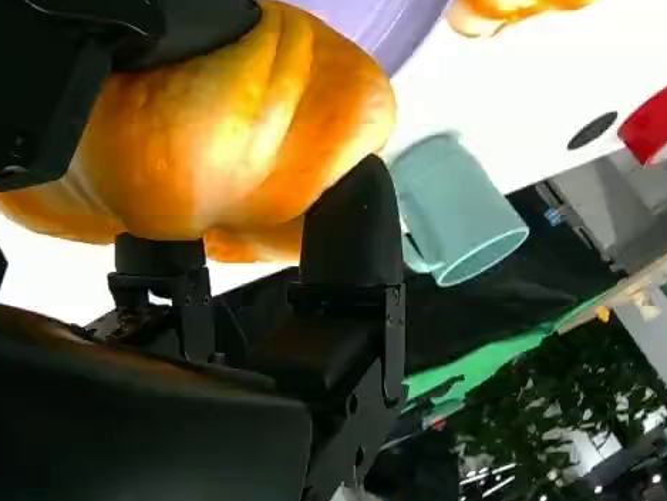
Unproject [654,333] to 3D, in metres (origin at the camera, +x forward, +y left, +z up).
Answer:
(2.263, -1.304, -0.339)

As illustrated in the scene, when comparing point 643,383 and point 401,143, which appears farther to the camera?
point 643,383

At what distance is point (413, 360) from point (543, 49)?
0.59 metres

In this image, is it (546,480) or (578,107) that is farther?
(546,480)

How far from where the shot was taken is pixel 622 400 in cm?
391.3

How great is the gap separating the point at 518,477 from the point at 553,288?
13.009 feet

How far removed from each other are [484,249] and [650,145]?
11.22 inches

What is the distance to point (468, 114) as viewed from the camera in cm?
42.2

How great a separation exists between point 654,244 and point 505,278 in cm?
118.2

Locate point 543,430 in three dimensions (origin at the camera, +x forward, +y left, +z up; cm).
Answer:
(425.0, -161.3, -138.4)

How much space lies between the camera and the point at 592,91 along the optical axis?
0.49 meters

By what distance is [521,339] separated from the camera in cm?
104.0

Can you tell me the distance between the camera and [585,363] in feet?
13.04

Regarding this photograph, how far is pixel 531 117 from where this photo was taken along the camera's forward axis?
0.48 metres

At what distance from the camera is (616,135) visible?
62.7 cm

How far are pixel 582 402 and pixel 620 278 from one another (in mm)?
3420

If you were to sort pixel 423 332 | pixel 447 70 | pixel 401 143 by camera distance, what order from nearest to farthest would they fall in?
pixel 447 70
pixel 401 143
pixel 423 332

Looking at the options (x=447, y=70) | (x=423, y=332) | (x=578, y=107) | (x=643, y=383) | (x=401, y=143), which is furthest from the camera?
(x=643, y=383)

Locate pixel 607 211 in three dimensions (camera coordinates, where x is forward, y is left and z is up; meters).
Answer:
(1.978, -0.967, 0.138)

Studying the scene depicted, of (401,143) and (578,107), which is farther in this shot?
(578,107)

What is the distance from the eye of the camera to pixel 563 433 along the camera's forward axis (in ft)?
13.94

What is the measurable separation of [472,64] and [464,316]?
63.9 cm

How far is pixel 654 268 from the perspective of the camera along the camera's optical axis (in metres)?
1.75
